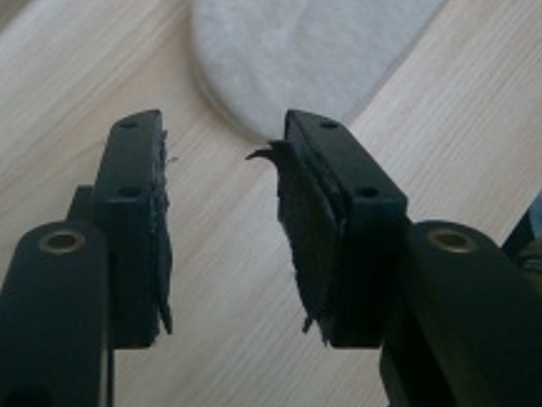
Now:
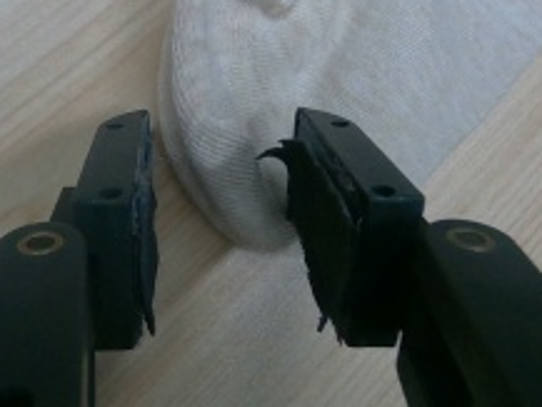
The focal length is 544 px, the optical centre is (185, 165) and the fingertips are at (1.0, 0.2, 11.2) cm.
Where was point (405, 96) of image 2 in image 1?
[350, 36]
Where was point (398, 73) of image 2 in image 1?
[343, 19]
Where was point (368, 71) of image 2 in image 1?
[323, 20]
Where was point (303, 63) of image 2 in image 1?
[280, 23]
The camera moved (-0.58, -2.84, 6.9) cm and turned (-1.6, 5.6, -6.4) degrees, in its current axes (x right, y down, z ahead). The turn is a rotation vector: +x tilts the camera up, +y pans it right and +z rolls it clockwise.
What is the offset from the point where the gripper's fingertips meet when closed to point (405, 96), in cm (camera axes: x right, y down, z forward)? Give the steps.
Match in image 1: (350, 36)
Lens distortion: small
With the camera's turn undone = (350, 36) rotated by (1.6, -5.6, 6.4) degrees = (308, 39)
Parallax in x = 308 - 405 = -97 px
Pixels from centre = 308 - 185 = 123 px
Depth = (focal length · move right - pixels from centre · move ahead) / parallax = (544 · (-0.58) - 123 · 6.9) / (-97) = (-315.52 - 848.7) / (-97) = -1164.22 / (-97) = 12.0 cm
Right of the camera = (x - centre x) · depth / focal length = (405 - 185) · 12.0 / 544 = 4.9 cm
Down from the camera = (y - centre y) · depth / focal length = (96 - 165) · 12.0 / 544 = -1.5 cm
Offset = (right, down, depth) - fingertips = (4.9, -1.5, 12.0) - (1.0, 0.2, 11.2) = (3.9, -1.7, 0.8) cm
Between the fingers? maybe
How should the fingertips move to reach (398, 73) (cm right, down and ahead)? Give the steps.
Match in image 1: (343, 19)
Lens distortion: small
With the camera's turn undone = (343, 19) rotated by (1.6, -5.6, 6.4) degrees = (304, 22)
Parallax in x = 304 - 398 = -94 px
Pixels from centre = 304 - 185 = 119 px
Depth = (focal length · move right - pixels from centre · move ahead) / parallax = (544 · (-0.58) - 119 · 6.9) / (-94) = (-315.52 - 821.1) / (-94) = -1136.62 / (-94) = 12.1 cm
Right of the camera = (x - centre x) · depth / focal length = (398 - 185) · 12.1 / 544 = 4.7 cm
Down from the camera = (y - centre y) · depth / focal length = (73 - 165) · 12.1 / 544 = -2.0 cm
Offset = (right, down, depth) - fingertips = (4.7, -2.0, 12.1) - (1.0, 0.2, 11.2) = (3.7, -2.2, 0.9) cm
Between the fingers? no
